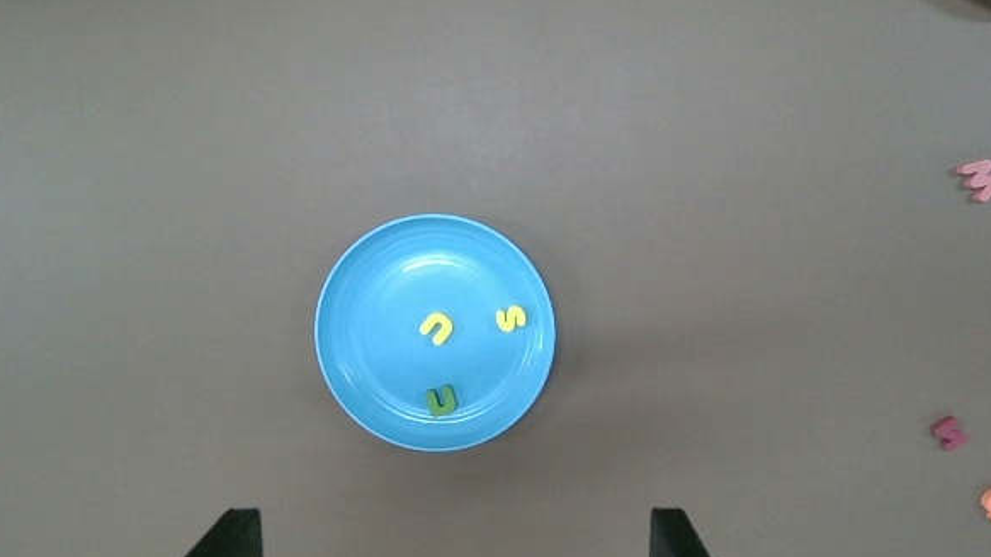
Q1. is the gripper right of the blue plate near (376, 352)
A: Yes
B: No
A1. A

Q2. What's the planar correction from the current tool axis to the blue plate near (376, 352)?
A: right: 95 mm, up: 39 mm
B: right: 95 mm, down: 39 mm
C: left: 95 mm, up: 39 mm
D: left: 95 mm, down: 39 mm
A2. D

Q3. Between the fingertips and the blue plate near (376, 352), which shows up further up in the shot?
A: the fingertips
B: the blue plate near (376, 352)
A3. B

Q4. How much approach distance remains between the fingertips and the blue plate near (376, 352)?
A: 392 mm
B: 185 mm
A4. A

